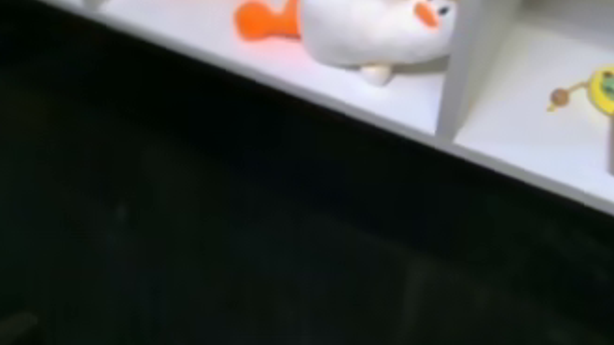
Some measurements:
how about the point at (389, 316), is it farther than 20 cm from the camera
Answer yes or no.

yes

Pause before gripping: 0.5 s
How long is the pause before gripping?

0.5 s

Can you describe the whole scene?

A white shelf with an upright divider runs at a slant across the top of the picture, with a white and orange plush bird on one side and a small yellow item with a brown bead on the other. The area below the shelf is very dark, with hardly anything visible in it.

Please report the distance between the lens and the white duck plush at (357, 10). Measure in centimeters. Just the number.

40

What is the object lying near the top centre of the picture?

It is a white stuffed toy that looks like a duck or goose, with orange feet and an orange beak.

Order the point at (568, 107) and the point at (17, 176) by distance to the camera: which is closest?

point at (568, 107)

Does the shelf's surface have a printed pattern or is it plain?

The shelf's surface is plain, with no printed pattern.

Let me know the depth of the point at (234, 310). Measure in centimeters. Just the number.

44

